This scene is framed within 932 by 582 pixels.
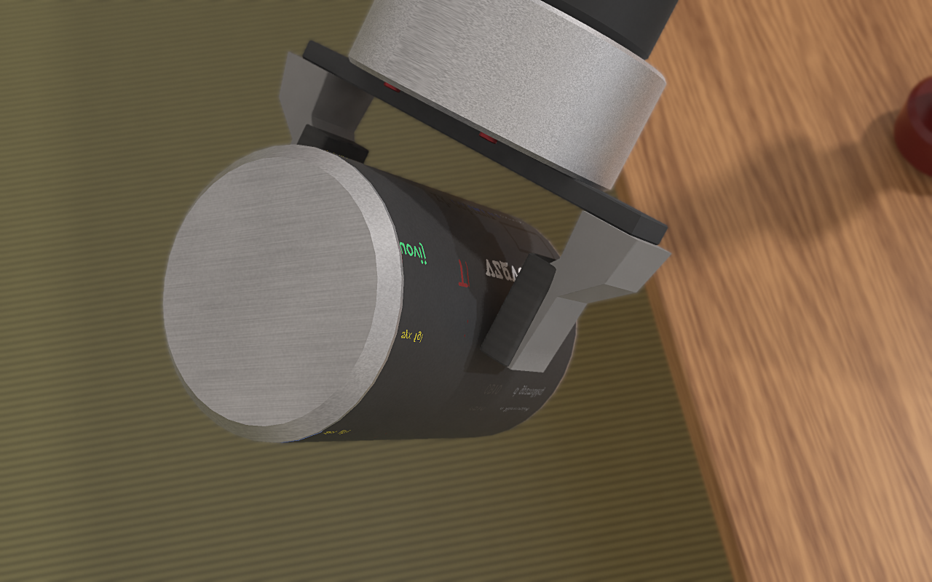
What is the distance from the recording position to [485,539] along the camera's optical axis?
133.6 cm

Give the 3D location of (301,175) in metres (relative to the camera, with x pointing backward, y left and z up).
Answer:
(-0.279, 0.040, 0.028)

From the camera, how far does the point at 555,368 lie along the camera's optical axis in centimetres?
34.7

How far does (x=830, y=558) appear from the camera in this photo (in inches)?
25.06

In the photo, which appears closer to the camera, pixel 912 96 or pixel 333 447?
pixel 912 96

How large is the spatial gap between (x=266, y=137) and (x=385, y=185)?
1.38 m

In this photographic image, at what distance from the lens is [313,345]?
27.2cm

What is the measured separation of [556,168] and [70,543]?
119.1cm

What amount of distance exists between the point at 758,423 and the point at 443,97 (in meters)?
0.45

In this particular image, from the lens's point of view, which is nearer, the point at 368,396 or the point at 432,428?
the point at 368,396

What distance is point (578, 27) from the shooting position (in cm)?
27.7

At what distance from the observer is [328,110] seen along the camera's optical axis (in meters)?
0.34

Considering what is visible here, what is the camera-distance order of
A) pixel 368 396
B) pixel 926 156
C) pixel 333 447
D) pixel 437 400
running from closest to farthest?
pixel 368 396 < pixel 437 400 < pixel 926 156 < pixel 333 447

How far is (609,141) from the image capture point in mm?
294

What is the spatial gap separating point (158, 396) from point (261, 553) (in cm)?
24.5

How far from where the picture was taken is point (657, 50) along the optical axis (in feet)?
2.68

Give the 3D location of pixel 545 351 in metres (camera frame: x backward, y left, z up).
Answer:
(-0.306, -0.021, -0.016)

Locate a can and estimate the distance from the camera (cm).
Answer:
[346, 305], 26.8 cm
